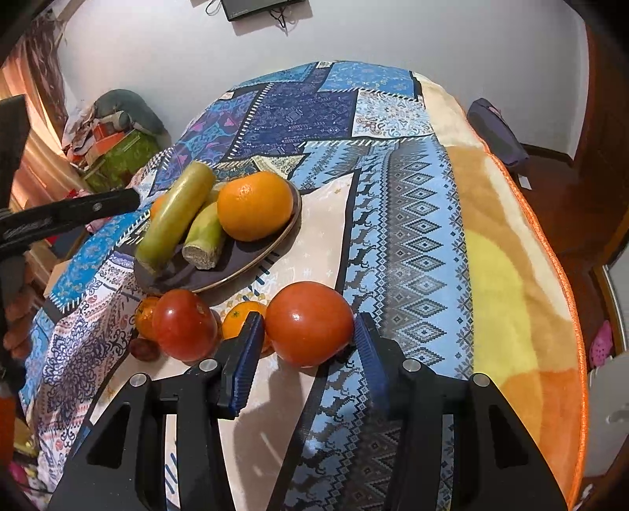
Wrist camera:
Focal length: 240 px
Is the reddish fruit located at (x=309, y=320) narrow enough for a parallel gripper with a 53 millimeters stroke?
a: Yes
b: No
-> a
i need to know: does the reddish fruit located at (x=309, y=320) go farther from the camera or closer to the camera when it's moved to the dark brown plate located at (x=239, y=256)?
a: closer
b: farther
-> b
